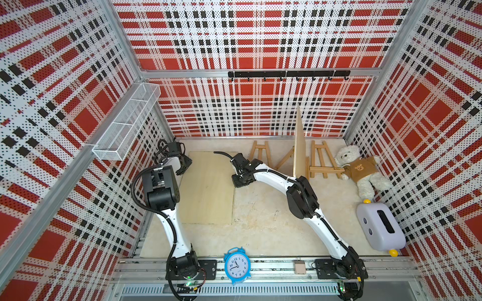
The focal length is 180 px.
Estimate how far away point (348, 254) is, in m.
0.648
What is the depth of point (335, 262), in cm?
67.8
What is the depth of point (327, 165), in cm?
109.9
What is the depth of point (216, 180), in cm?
100.8
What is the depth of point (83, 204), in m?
0.617
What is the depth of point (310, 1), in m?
0.713
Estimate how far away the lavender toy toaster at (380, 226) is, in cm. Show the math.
Real size ≈ 14.3 cm
Opposite edges: (364, 234), (395, 219)
Size in the image = √((395 - 364)² + (234 - 219)²) = 34 px
Depth = focal length × real size / size in the image = 180 × 14.3 / 34 = 75.7 cm
